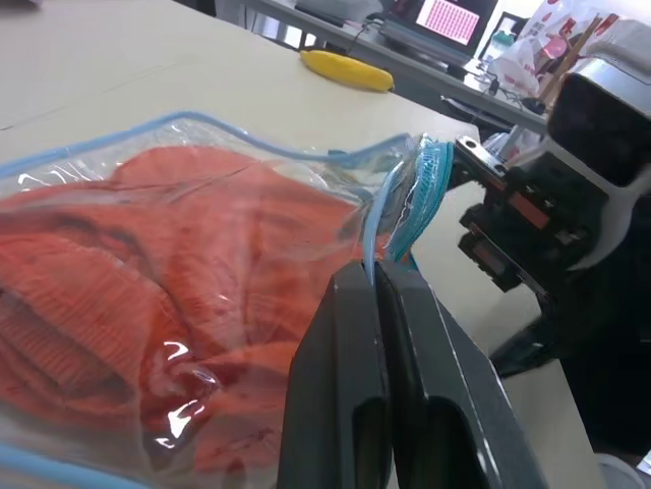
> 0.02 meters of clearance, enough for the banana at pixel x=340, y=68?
No.
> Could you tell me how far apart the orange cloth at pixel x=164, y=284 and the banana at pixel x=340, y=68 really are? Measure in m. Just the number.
0.548
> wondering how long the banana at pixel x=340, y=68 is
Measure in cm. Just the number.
15.3
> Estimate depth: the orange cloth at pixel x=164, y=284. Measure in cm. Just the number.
13.2
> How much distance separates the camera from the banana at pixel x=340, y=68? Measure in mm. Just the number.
598
